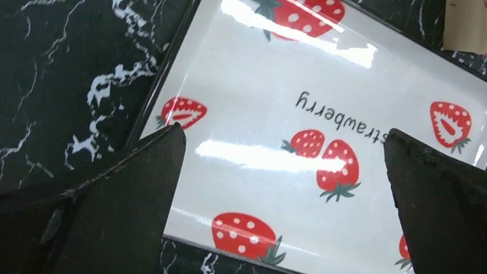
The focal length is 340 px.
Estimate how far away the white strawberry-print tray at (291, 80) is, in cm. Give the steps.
Real size ≈ 26.7 cm
Opposite edges: (241, 257), (374, 19)
Size in the image = sqrt((374 - 241)^2 + (257 - 19)^2) = 273 px
Distance from the camera = focal length * real size / size in the image = 340 * 26.7 / 273 = 33.3 cm
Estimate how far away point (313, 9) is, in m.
0.32
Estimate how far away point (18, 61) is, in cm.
27.0
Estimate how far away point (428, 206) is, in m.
0.10
